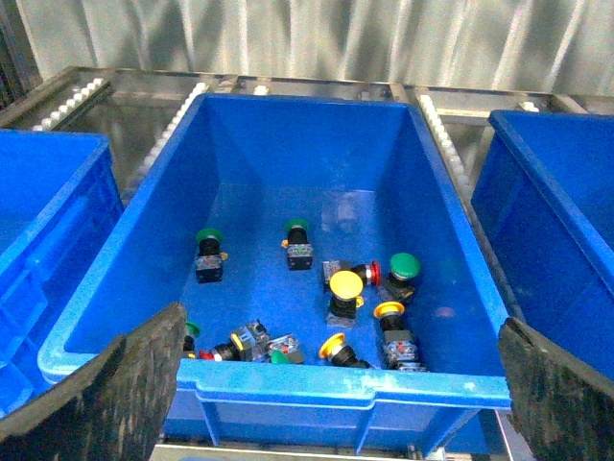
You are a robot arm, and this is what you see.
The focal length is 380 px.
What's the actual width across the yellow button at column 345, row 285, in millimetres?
About 41 mm, judging by the image.
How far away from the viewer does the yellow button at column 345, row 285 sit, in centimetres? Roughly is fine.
46 cm.
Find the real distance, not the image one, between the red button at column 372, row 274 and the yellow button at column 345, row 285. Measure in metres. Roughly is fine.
Roughly 0.10 m in a straight line.
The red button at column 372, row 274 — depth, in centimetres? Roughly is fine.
Depth: 55 cm.
